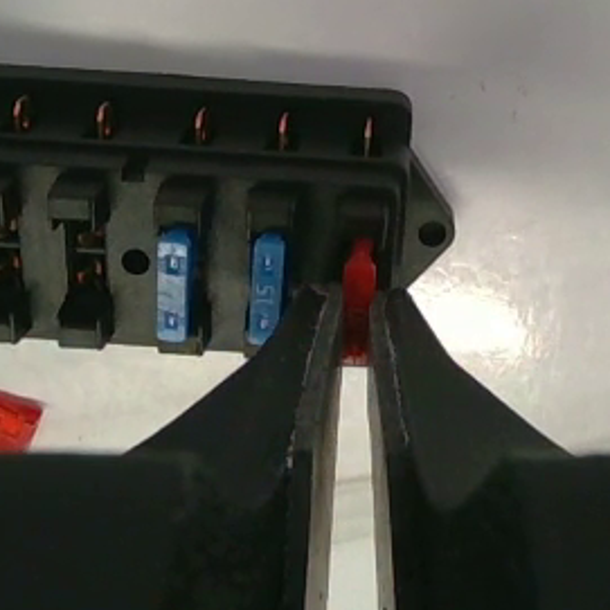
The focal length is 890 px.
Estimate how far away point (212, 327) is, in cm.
17.1
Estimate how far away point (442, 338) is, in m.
0.190
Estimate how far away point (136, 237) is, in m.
0.161
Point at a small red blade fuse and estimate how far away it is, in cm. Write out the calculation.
Pixel: (361, 277)
Opposite edges: (360, 237), (360, 363)
Span in the image = 363 − 237 = 126 px
Actual span ≈ 2.2 cm
Distance from the camera = focal length × actual span ÷ span in the image = 890 × 2.2 ÷ 126 = 15.5 cm
